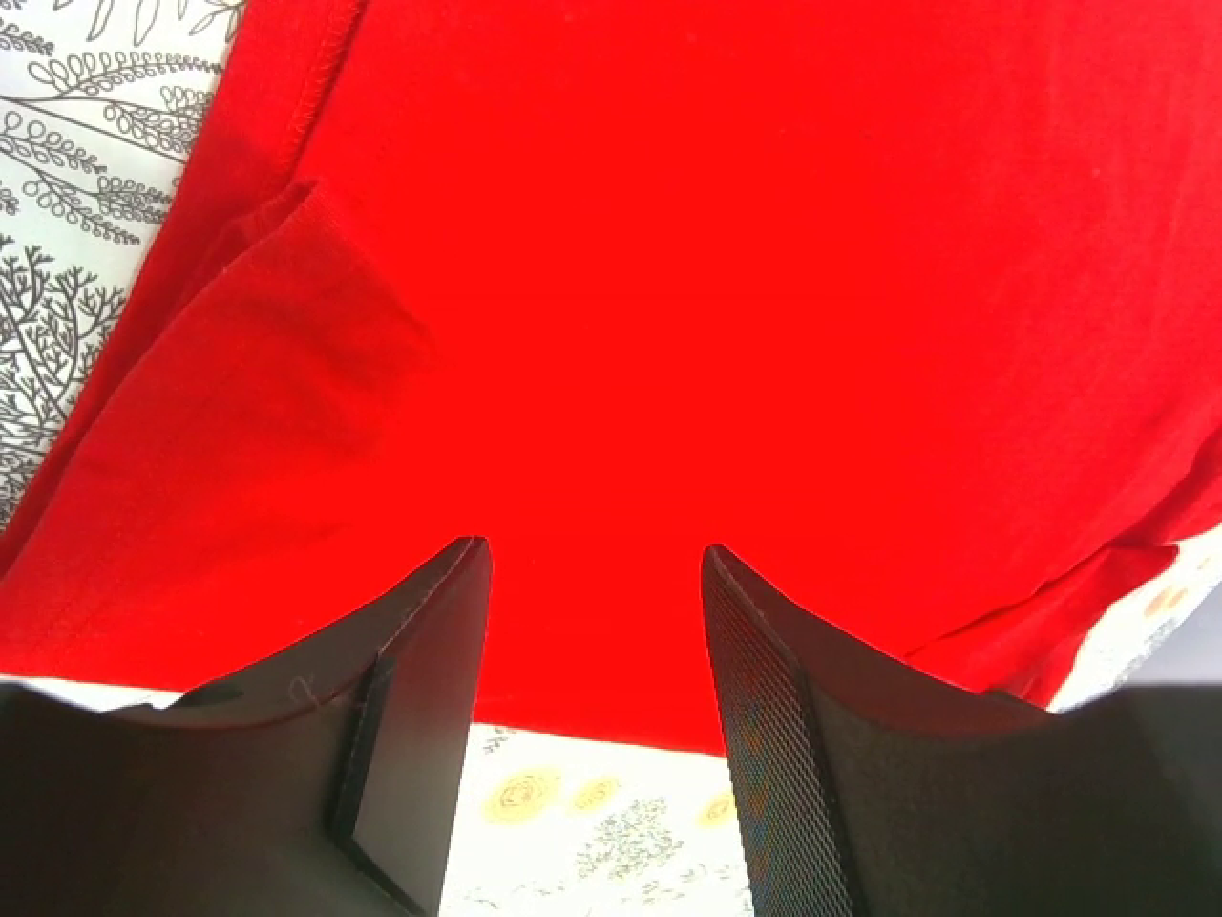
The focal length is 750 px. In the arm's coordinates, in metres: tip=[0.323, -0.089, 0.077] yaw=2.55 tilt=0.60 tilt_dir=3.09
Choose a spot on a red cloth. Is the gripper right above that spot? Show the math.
Red cloth: at (833, 291)
Spot straight below the gripper: (471, 421)
Error right in the picture ≈ 0.120 m
Error up in the picture ≈ 0.015 m
Picture right, in the arm's axes = (cos(yaw), sin(yaw)) = (cos(2.55), sin(2.55)) = (-0.830, 0.558)
Picture up, in the arm's axes = (-sin(yaw), cos(yaw)) = (-0.558, -0.830)
Move = error right · picture right + error up · picture up = 0.120 · (-0.830, 0.558) + 0.015 · (-0.558, -0.830) = (-0.108, 0.055) m
Target = tip + move = (0.323, -0.089) + (-0.108, 0.055) = (0.215, -0.034) m
Distance to move = √((-0.108)² + 0.055²) = 0.121 m
Lined up (within 0.02 m)? 0.121 ≥ 0.02, so no
